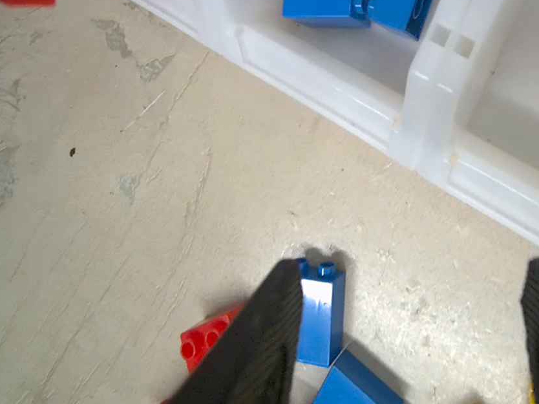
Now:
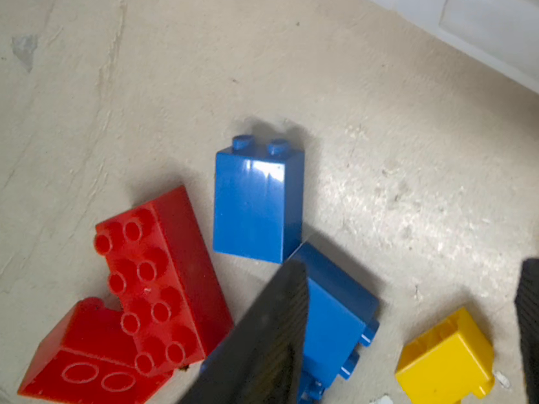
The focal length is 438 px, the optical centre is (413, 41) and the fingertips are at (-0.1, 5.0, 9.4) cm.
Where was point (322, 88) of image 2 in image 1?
[359, 220]
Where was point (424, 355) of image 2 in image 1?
out of view
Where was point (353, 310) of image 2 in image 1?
out of view
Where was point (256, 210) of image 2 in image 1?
[309, 322]
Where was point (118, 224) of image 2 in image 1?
[200, 333]
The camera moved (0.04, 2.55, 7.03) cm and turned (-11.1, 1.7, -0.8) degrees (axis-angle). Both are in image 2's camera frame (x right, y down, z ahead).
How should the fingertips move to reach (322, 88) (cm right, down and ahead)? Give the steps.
Match in image 1: (359, 220)
Lens distortion: small, but non-square pixels can throw off triangulation
Estimated depth ≈ 18.3 cm
Right of the camera = (x - centre x) · depth / focal length = (322 - 413) · 18.3 / 438 = -3.8 cm
Down from the camera = (y - centre y) · depth / focal length = (88 - 41) · 18.3 / 438 = 2.0 cm
Offset = (right, down, depth) - fingertips = (-3.8, 2.0, 18.3) - (-0.1, 5.0, 9.4) = (-3.7, -3.0, 8.9) cm
If I closed now, would that point be between the fingertips? no
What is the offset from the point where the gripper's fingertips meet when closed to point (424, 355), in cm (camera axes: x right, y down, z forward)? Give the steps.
Match in image 1: out of view, so can't triangulate
Estimated depth ≈ 16.1 cm
Right of the camera ≈ 0.4 cm
Down from the camera ≈ 10.9 cm
Offset = (right, down, depth) - fingertips = (0.4, 10.9, 16.1) - (-0.1, 5.0, 9.4) = (0.5, 5.9, 6.7) cm
If I closed now, would that point be between the fingertips? no
